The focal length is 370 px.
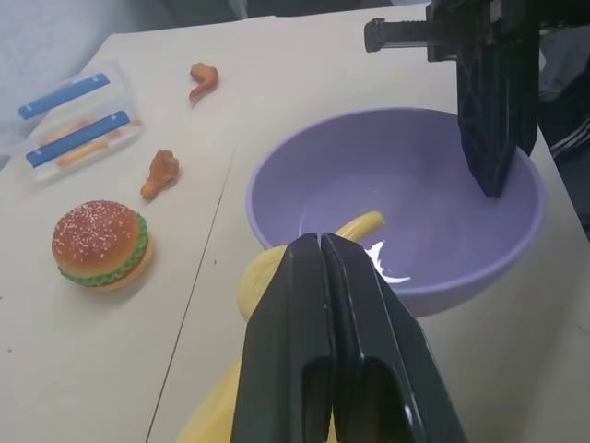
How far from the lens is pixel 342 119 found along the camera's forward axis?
21.9 cm

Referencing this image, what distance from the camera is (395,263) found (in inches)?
7.65

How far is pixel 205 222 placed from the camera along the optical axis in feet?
1.249

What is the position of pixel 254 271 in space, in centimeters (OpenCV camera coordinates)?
(-1.2, 1.5, 11.3)

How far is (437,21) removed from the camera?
169mm

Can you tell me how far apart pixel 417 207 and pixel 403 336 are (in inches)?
6.30

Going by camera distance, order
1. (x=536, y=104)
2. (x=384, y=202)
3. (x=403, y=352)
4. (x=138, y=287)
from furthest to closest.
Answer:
1. (x=138, y=287)
2. (x=384, y=202)
3. (x=536, y=104)
4. (x=403, y=352)

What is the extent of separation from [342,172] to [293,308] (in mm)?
172

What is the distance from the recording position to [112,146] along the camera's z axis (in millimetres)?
498

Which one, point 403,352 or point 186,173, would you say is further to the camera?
point 186,173

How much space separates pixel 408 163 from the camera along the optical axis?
0.217m

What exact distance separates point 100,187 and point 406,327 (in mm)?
474

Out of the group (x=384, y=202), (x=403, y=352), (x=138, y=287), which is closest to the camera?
(x=403, y=352)

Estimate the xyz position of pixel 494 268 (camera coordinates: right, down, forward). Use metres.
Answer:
(0.071, 0.016, 0.127)

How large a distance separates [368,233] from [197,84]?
0.516m

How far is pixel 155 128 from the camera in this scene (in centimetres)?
51.3

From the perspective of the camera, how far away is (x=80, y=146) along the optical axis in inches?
19.87

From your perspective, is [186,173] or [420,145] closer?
[420,145]

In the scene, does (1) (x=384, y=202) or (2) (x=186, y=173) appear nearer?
(1) (x=384, y=202)

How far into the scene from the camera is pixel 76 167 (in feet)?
1.607

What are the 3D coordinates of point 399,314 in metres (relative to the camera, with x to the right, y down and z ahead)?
(0.019, 0.016, 0.065)

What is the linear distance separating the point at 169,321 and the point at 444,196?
0.246 m

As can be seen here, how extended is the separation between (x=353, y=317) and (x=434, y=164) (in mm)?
168
